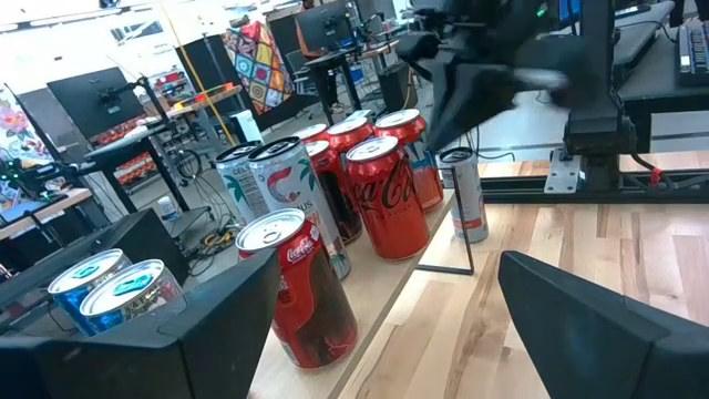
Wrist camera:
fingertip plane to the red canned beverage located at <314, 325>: 4.9 in.
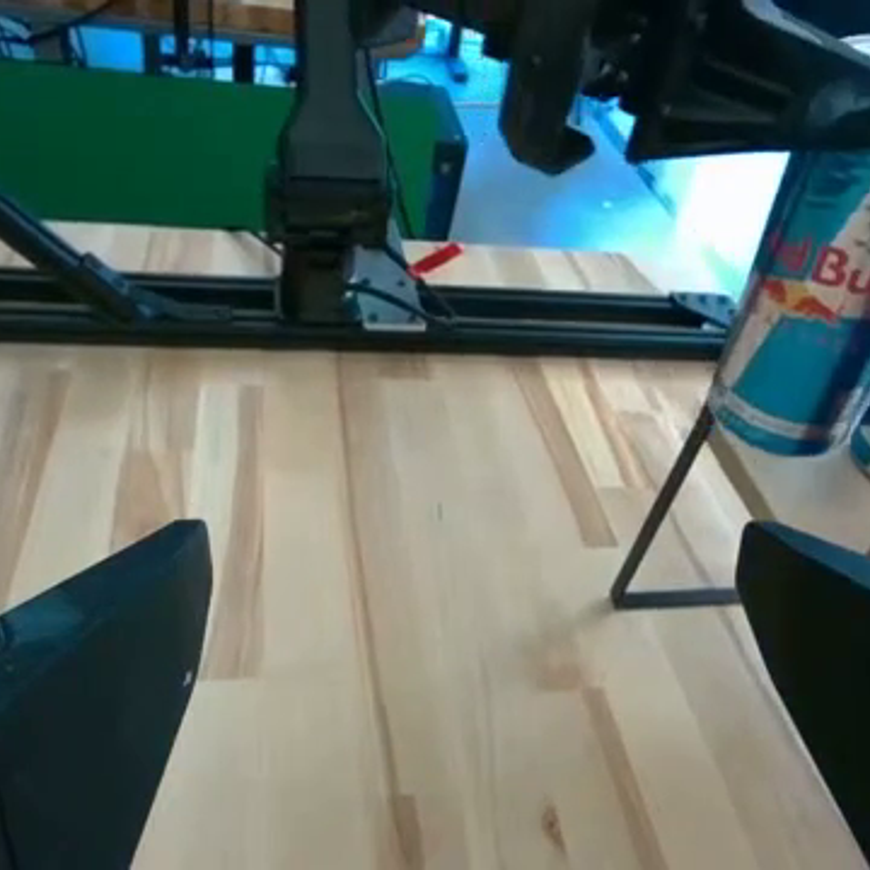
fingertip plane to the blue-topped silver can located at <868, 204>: 5.7 in.
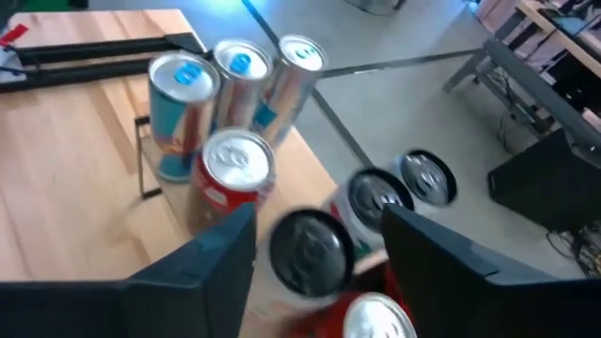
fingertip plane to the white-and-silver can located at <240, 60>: 7.6 in.
